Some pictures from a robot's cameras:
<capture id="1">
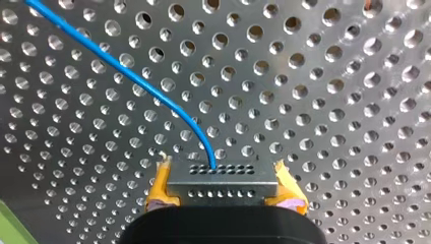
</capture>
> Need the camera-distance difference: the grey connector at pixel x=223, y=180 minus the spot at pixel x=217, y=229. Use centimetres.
about 4.0 cm
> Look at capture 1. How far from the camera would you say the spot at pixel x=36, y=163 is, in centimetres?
about 25.3 cm
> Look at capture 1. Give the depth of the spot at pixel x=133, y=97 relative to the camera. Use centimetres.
about 20.5 cm
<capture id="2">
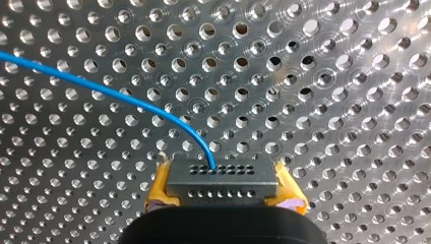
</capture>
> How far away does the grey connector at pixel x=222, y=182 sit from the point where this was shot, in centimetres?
about 12.0 cm
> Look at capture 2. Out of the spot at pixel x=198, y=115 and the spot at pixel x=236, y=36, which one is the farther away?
the spot at pixel x=198, y=115
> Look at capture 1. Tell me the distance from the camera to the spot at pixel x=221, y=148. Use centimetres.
about 22.0 cm
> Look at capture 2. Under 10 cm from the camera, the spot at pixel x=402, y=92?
nope
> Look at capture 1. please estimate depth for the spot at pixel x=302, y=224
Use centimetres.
about 8.5 cm
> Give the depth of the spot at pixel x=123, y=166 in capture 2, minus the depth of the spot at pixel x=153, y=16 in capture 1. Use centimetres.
7.0 cm
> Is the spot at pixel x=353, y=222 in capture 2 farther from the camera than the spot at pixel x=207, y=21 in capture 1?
yep
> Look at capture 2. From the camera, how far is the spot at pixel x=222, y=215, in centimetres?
about 8.7 cm
